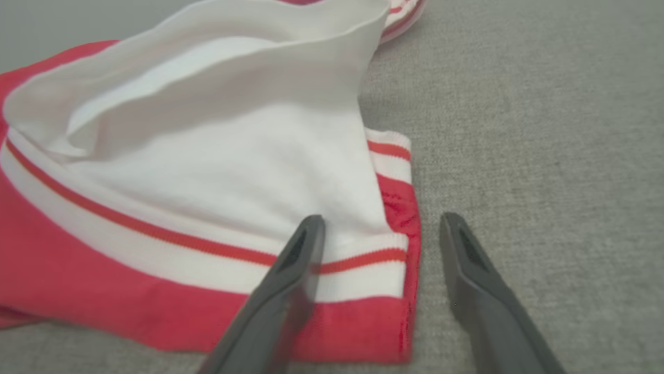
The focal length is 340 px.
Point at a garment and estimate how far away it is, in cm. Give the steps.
Location: (123, 202)
Edge pixels: (172, 349), (181, 11)
Size in pixels = sqrt((181 - 172)^2 + (349 - 11)^2) = 338 px
True size: about 9.9 cm
Distance = focal length * true size / size in pixels = 340 * 9.9 / 338 = 10.0 cm
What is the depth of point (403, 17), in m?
0.17
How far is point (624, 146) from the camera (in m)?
0.10
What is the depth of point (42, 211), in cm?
11.4
